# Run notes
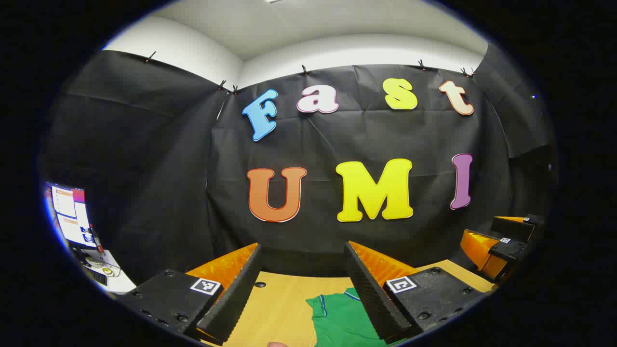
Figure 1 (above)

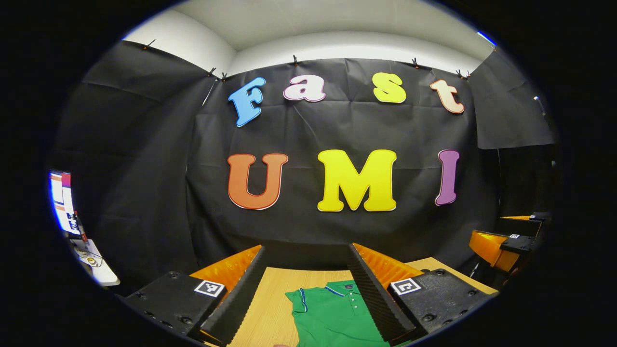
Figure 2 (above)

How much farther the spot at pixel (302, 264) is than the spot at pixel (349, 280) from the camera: 0.12 m.
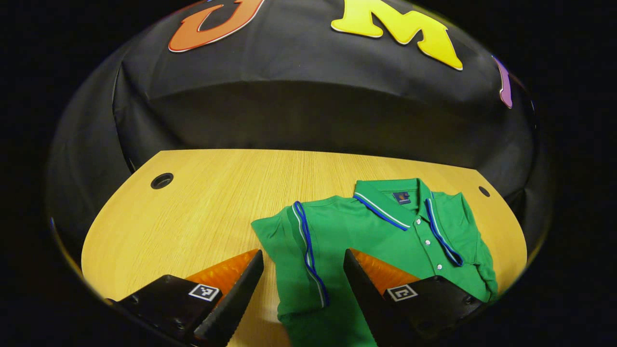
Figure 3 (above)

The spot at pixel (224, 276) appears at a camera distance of 0.07 m.
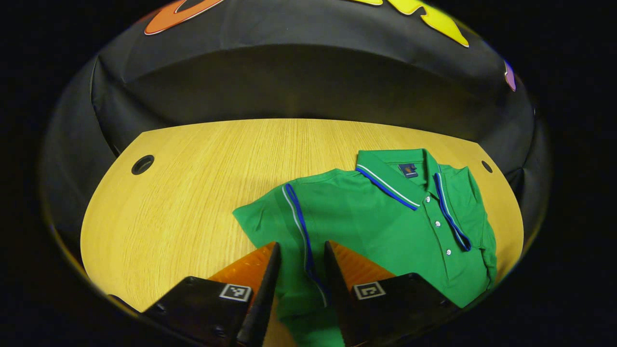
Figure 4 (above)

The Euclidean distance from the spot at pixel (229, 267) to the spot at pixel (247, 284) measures 0.02 m.
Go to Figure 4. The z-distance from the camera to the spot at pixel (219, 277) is 0.06 m.
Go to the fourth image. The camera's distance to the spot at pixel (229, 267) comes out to 0.08 m.
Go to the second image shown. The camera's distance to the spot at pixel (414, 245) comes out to 0.56 m.
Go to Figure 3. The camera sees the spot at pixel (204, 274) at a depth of 0.06 m.
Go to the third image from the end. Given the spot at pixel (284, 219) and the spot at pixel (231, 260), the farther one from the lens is the spot at pixel (284, 219).
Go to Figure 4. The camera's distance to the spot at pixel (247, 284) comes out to 0.06 m.
